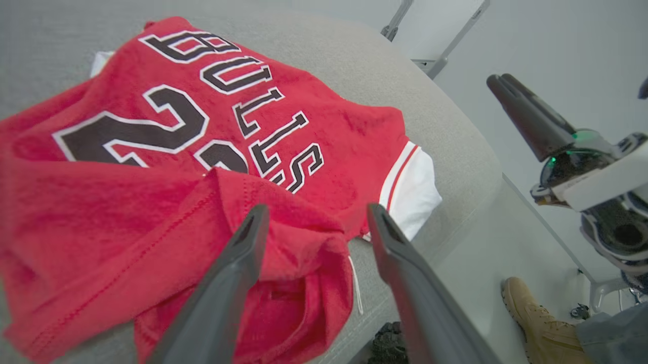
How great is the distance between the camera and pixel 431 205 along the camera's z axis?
259 millimetres

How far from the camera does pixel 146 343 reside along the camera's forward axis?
4.68 inches

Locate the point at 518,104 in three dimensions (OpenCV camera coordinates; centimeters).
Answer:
(15.4, -7.1, 19.1)

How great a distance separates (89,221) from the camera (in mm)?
114

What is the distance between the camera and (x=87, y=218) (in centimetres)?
11.4

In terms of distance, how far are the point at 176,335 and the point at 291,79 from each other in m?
0.221

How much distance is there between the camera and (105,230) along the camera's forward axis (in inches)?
4.59

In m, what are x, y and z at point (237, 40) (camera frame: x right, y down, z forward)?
(-0.107, -0.189, 0.298)

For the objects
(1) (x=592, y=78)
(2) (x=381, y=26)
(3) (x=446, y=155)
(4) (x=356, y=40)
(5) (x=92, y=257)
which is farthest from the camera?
(2) (x=381, y=26)

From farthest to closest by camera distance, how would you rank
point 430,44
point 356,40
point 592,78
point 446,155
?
point 430,44, point 592,78, point 356,40, point 446,155

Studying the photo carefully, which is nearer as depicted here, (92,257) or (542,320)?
(92,257)

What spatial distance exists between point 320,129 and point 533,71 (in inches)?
44.11

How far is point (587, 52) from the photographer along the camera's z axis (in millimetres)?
743

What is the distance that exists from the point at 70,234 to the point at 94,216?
0.013 m

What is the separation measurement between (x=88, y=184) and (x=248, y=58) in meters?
0.145

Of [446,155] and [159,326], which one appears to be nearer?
[159,326]

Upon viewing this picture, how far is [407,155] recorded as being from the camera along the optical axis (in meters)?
0.268

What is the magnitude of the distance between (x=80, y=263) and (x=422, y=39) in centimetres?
166.7

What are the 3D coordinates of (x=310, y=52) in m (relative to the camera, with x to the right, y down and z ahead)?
(-0.020, -0.210, 0.363)

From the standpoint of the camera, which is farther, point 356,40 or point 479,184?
point 356,40

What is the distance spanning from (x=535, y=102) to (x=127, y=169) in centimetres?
27.6

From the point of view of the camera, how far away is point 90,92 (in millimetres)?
130

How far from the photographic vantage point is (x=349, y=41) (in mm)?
461
